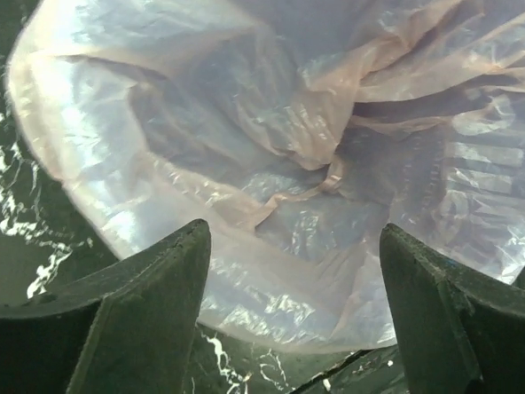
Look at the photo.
Operator: Along the approach axis only, how far from the fingertips to the trash bag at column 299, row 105 (meters)? Answer in JSON.
Robot: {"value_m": 0.182}
